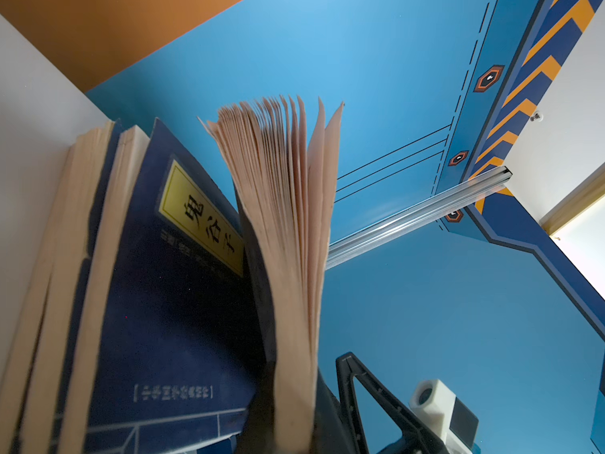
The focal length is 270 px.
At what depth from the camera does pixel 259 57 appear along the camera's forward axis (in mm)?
290

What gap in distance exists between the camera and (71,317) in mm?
85

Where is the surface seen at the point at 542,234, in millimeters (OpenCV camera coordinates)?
(562, 17, 658)

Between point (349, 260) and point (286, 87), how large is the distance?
513 millimetres

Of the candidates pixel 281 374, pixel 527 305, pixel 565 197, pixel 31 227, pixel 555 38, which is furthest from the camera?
pixel 565 197

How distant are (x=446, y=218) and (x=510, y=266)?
16.9 cm

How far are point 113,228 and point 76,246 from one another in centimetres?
1.3

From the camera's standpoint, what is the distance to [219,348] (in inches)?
5.60

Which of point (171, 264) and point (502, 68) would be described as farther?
point (502, 68)

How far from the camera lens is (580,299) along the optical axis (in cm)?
59.5

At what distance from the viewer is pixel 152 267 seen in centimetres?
11.3

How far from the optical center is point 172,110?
0.302 metres

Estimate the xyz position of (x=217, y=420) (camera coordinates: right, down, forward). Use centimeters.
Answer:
(-4.1, 8.6, 12.8)

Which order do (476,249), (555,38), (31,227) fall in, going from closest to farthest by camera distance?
(31,227)
(555,38)
(476,249)

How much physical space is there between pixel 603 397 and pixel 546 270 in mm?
227

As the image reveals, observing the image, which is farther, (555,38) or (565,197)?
(565,197)

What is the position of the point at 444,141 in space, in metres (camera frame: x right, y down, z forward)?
(0.277, -0.158, 0.541)

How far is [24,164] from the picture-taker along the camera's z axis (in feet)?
0.357

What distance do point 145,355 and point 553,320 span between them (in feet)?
2.549

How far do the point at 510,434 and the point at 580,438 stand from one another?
108 millimetres

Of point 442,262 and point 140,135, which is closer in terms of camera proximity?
point 140,135

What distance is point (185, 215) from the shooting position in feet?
0.460

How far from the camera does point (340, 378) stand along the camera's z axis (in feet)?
0.655
